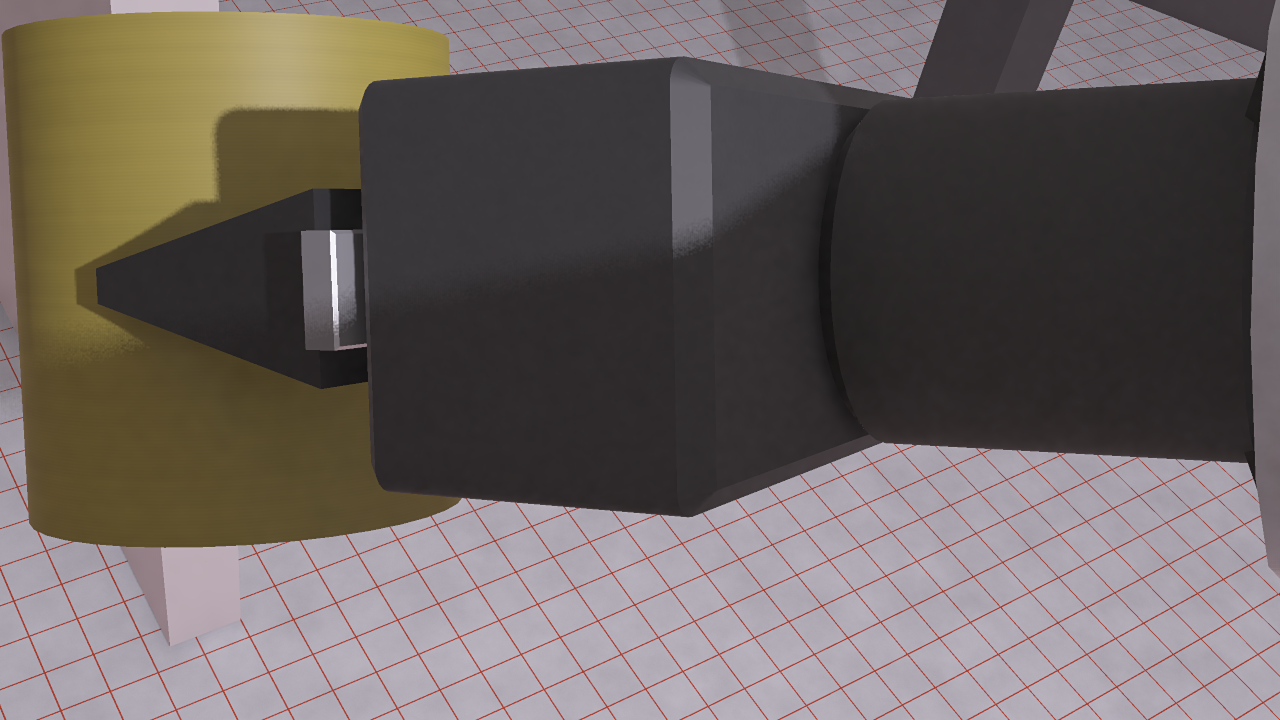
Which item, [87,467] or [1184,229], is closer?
[1184,229]

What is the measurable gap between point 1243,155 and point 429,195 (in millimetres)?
102

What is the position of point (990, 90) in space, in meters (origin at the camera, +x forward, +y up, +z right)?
(1.550, 0.274, 0.356)

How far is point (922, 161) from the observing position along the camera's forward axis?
20.6 cm

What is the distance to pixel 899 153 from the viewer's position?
20.8 cm

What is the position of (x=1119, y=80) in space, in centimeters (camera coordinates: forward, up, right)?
(247.8, 45.4, 77.9)

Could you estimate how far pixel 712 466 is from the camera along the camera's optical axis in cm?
18.5

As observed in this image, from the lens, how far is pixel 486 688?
1481 millimetres

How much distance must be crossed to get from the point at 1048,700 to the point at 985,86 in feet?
2.087

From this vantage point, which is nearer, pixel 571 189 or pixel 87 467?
pixel 571 189

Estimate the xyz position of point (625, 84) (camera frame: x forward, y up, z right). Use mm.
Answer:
(183, 33, -2)

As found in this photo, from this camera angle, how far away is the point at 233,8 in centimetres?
221.7

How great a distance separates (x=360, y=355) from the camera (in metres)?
0.218

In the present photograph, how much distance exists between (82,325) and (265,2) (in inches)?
83.11

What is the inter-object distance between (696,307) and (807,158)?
0.036m

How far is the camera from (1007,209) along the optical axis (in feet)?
0.646

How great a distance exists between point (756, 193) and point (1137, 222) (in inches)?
1.86

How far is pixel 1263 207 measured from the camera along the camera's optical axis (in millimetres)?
168

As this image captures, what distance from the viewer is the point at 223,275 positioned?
22.1 centimetres

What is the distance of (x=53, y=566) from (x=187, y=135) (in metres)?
1.376
